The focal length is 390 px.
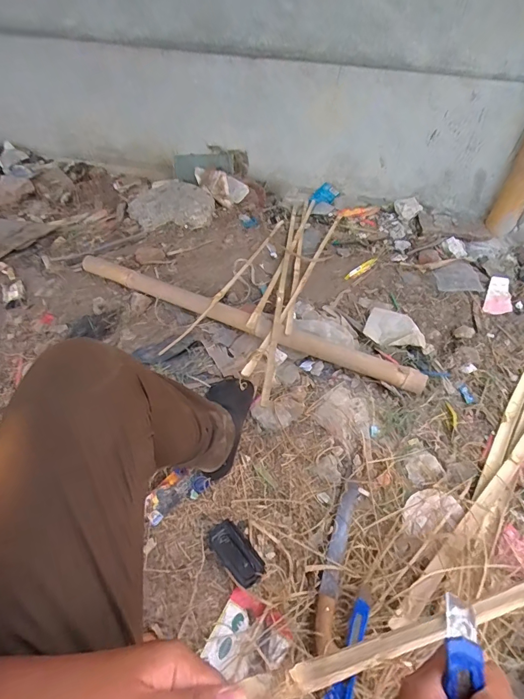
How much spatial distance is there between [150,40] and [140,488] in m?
1.60

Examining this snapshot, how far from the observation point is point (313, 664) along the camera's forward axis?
10.13 inches

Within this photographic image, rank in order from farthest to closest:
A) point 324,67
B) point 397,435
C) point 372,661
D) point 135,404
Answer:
point 324,67 → point 397,435 → point 135,404 → point 372,661

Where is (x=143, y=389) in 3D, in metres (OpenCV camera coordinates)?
(-0.123, 0.041, 0.406)

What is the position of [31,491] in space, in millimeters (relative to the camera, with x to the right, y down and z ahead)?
(-190, 117, 324)

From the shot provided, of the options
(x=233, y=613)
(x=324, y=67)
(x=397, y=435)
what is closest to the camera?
(x=233, y=613)

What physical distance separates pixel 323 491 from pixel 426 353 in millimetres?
422

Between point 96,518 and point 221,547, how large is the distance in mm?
397

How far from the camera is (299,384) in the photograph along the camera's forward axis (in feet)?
3.05

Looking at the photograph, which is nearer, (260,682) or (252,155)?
(260,682)

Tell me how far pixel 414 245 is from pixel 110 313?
36.24 inches

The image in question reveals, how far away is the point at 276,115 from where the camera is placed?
134.4 cm

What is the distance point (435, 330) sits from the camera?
1.05 m

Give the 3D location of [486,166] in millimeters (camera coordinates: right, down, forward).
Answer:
(692, -565, 1216)

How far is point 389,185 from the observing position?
1.33 m

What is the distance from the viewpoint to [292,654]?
0.59m

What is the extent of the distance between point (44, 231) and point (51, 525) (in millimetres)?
1204

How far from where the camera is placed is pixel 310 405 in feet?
2.90

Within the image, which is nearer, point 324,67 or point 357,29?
point 357,29

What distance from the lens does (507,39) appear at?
0.98 metres

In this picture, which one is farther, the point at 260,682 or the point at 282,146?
the point at 282,146

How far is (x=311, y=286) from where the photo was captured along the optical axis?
111.7cm

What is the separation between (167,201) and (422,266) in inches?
32.58
